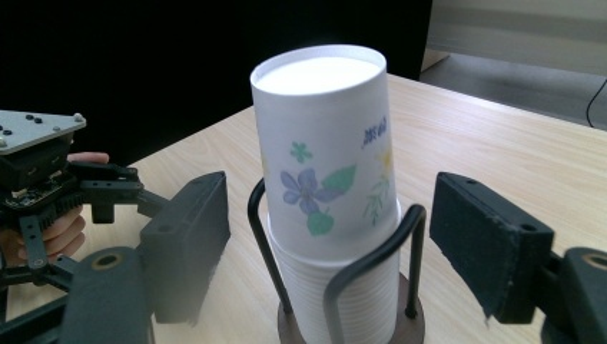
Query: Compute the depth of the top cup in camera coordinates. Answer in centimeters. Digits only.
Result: 11.0
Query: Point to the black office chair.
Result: black office chair not found
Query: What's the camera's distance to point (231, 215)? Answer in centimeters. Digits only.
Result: 34.4
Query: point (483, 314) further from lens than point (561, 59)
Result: no
